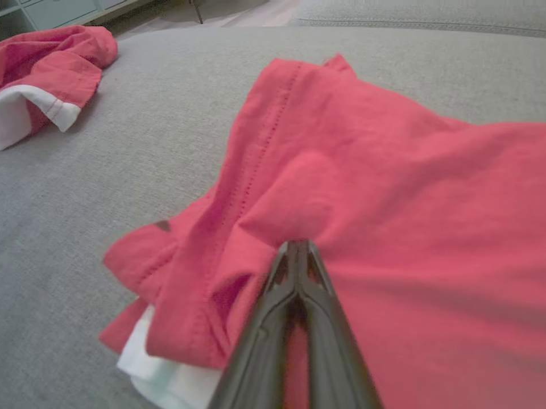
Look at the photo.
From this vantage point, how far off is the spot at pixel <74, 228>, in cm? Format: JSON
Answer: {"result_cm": 16.8}
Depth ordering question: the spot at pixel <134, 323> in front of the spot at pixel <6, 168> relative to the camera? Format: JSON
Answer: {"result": true}
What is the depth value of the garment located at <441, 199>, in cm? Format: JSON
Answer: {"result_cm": 8.7}
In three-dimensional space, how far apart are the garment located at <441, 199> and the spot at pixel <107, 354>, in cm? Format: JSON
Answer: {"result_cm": 14.4}
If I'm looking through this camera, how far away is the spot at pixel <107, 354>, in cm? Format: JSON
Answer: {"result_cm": 11.7}
